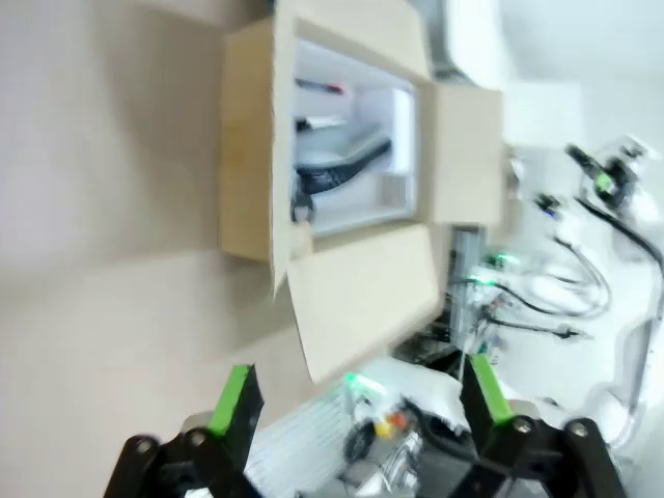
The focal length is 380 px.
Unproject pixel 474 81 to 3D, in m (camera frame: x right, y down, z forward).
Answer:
(0.484, -0.586, 1.122)

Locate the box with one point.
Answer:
[342,187]

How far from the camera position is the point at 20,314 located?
235mm

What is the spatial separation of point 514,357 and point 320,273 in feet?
10.733

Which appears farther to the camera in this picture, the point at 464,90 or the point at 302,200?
the point at 464,90

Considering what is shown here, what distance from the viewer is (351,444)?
1.041 meters

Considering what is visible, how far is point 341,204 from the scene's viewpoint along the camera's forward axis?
58.2cm

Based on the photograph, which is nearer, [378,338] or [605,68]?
[378,338]

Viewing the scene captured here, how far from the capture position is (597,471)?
6.5 cm

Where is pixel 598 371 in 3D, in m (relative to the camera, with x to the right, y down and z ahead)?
(2.330, 1.026, 2.604)

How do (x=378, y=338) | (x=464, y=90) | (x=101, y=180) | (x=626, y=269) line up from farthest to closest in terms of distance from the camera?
(x=626, y=269) > (x=464, y=90) > (x=378, y=338) > (x=101, y=180)

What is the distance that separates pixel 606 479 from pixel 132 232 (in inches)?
14.63

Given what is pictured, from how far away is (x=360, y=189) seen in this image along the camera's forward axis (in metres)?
0.620

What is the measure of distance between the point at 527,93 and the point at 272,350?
6.723ft

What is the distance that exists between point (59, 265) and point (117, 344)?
0.098m

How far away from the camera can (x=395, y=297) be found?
52.9cm

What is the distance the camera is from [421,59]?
21.63 inches

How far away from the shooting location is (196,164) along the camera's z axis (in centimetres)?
37.0
